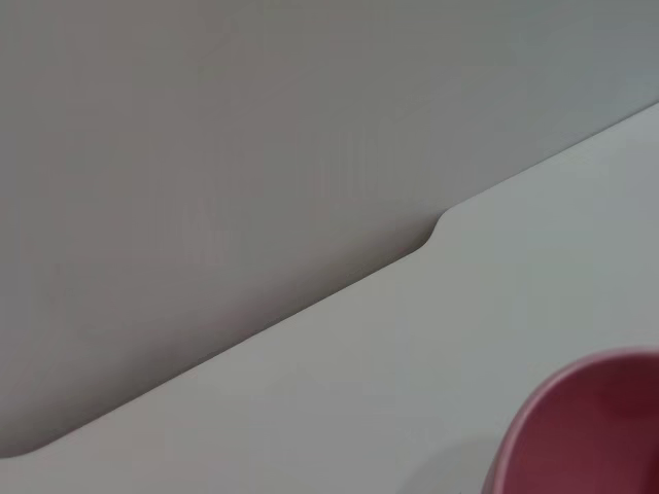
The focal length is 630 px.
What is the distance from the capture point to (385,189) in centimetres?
48.2

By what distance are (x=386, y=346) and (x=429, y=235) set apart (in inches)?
5.87

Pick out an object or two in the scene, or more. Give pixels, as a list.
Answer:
- pink bowl [587,433]

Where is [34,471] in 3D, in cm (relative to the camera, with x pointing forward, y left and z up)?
(37.6, 17.1, -13.2)

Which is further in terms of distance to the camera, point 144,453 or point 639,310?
point 639,310

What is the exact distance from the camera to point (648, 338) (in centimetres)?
42.4

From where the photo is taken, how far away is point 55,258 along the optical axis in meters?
0.351

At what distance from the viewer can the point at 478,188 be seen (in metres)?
0.553

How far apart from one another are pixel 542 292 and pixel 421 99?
16.6 cm

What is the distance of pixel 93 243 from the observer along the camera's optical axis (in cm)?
36.0

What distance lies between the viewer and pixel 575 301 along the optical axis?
1.488 feet

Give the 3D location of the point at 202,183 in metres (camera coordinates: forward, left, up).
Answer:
(0.380, 0.073, 0.040)

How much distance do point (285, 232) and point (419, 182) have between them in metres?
0.125

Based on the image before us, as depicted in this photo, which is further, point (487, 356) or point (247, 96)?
point (487, 356)

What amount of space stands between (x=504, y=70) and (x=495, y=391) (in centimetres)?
24.2

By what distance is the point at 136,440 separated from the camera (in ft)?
1.271

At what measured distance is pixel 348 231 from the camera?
1.583 ft
